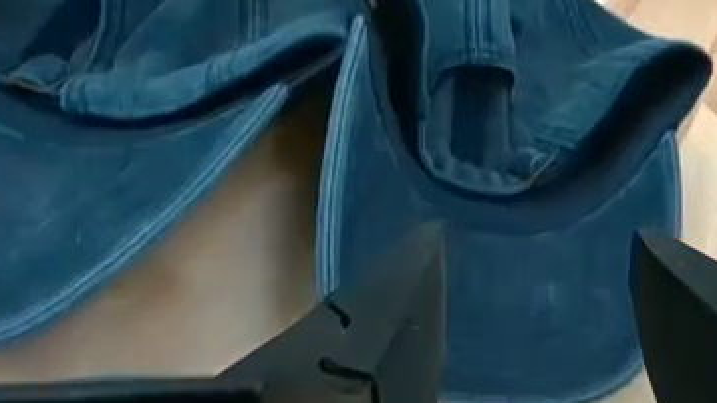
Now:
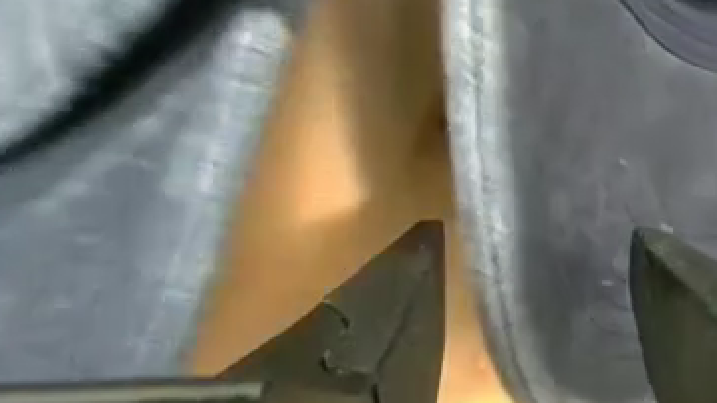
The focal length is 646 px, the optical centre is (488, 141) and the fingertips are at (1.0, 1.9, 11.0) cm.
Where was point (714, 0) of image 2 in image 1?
[453, 187]
